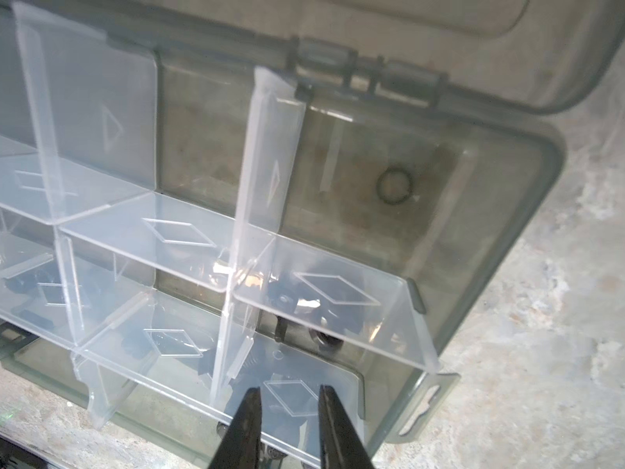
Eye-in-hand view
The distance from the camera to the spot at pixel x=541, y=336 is 0.14 metres.
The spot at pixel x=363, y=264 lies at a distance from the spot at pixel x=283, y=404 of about 0.08 metres.
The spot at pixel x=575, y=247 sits 0.12 metres from the camera.
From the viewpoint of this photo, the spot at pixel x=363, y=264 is 0.14 metres away.
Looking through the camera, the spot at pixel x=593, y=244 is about 0.12 metres away.
